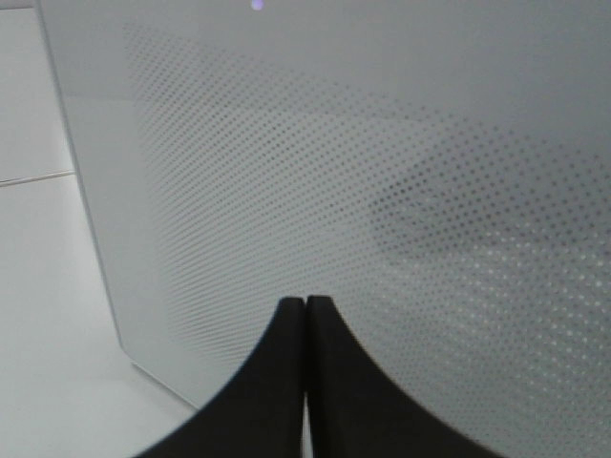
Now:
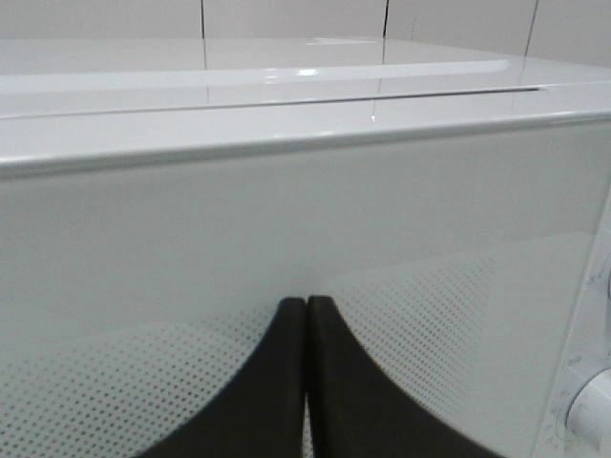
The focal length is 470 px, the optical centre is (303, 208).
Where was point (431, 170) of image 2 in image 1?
out of view
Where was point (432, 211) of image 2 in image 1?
out of view
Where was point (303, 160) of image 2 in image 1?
out of view
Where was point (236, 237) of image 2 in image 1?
out of view
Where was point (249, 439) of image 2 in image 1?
on the gripper
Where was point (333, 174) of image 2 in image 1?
out of view
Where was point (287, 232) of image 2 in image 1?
out of view
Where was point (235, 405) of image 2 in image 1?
on the gripper
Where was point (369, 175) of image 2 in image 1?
out of view
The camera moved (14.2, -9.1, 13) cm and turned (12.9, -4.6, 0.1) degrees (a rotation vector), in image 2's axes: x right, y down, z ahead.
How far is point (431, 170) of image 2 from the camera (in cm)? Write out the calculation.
Match in image 1: out of view, so can't triangulate
Depth ≈ 13.3 cm
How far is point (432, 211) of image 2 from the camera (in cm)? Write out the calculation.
Match in image 1: out of view, so can't triangulate
Depth ≈ 13.8 cm
